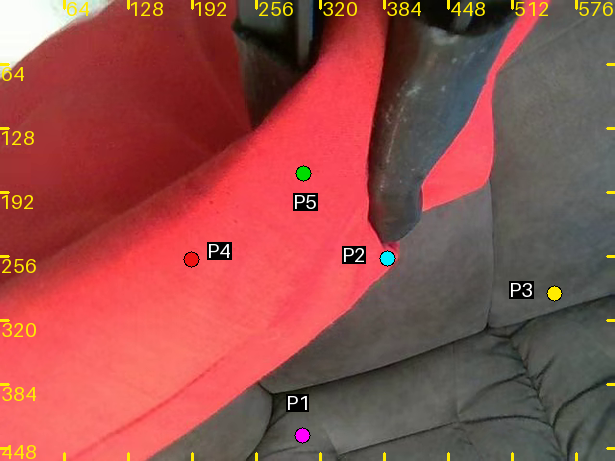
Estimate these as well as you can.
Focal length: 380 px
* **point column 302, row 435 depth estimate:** 74.1 cm
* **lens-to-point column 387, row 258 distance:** 9.3 cm
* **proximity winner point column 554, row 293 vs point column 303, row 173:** Point column 303, row 173
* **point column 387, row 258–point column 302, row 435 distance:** 75.7 cm
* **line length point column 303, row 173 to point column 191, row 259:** 2.2 cm
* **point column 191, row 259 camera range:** 5.9 cm
